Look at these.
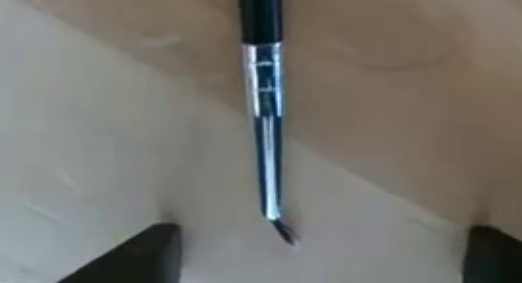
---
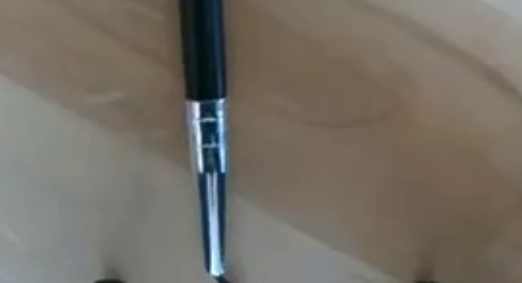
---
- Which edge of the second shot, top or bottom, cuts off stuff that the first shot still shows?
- bottom
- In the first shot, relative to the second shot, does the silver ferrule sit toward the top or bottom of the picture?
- top
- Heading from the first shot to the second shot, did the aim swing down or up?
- up
